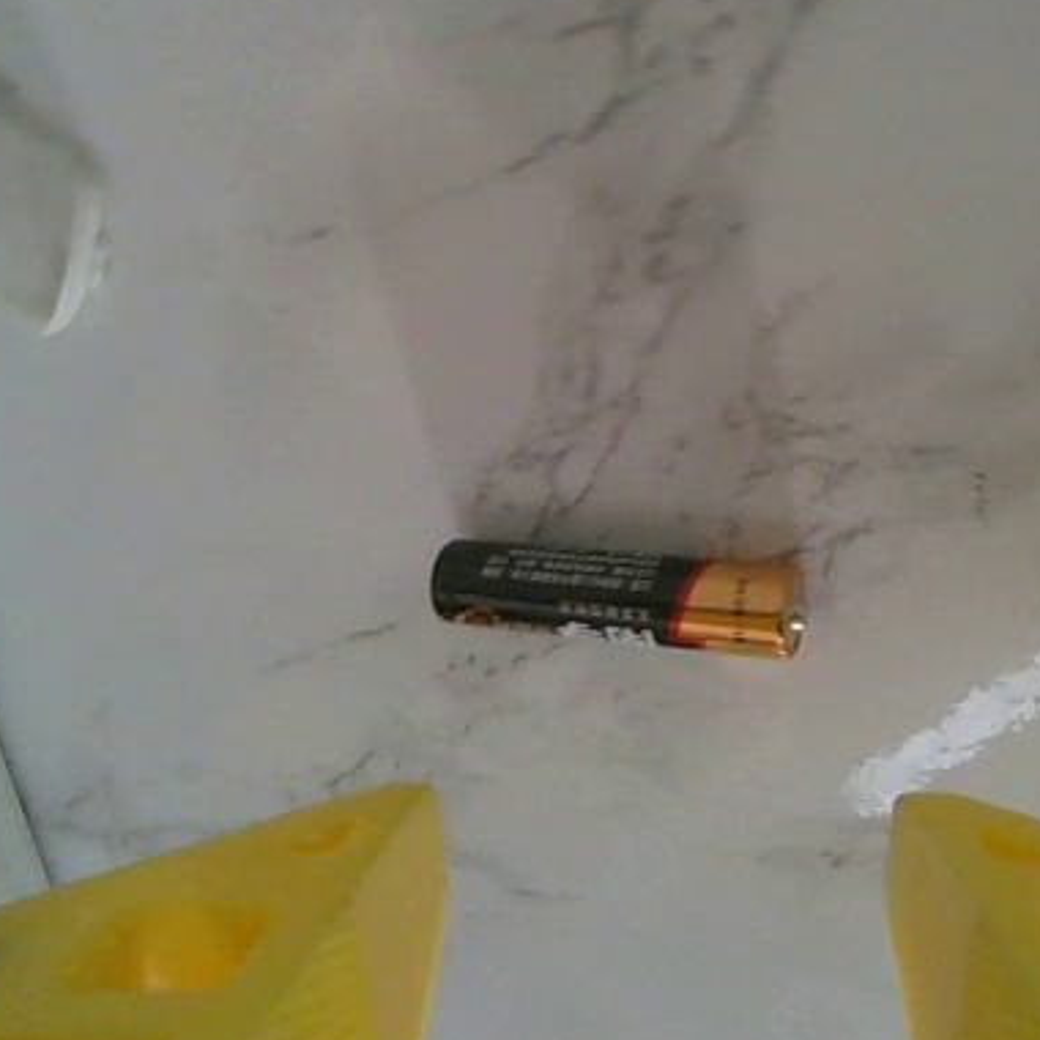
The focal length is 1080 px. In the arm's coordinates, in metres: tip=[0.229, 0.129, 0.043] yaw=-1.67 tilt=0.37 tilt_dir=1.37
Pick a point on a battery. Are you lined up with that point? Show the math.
Battery: pixel (628, 598)
Going straight down, the gripper lands at: (758, 673)
Error right in the picture ≈ -0.016 m
Error up in the picture ≈ 0.006 m
Picture right, in the arm's axes = (cos(yaw), sin(yaw)) = (cos(-1.67), sin(-1.67)) = (-0.099, -0.995)
Picture up, in the arm's axes = (-sin(yaw), cos(yaw)) = (0.995, -0.099)
Move = error right · picture right + error up · picture up = -0.016 · (-0.099, -0.995) + 0.006 · (0.995, -0.099) = (0.008, 0.015) m
Goal = tip + move = (0.229, 0.129) + (0.008, 0.015) = (0.237, 0.144) m
Length of the move = √(0.008² + 0.015²) = 0.017 m
Lined up (within 0.02 m)? 0.017 < 0.02, so yes
